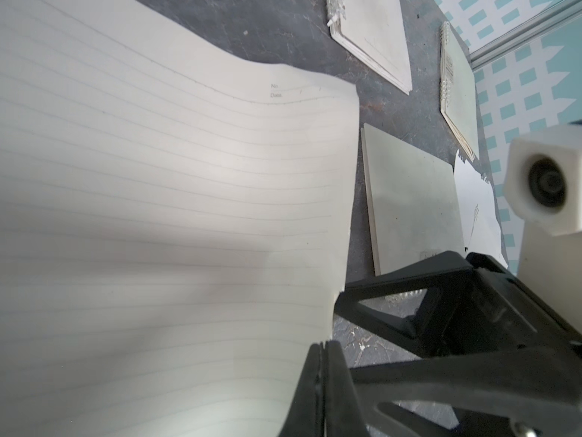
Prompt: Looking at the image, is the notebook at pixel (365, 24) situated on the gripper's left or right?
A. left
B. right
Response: B

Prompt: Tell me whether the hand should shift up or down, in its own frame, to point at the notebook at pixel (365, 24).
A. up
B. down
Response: A

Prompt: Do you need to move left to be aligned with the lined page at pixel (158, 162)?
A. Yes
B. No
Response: A

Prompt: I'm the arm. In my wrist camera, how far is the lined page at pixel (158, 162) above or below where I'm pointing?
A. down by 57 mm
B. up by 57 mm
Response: B

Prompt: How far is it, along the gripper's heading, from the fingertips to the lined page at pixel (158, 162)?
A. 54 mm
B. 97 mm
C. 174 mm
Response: A

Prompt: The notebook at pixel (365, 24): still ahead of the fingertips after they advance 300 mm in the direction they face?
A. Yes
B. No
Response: B

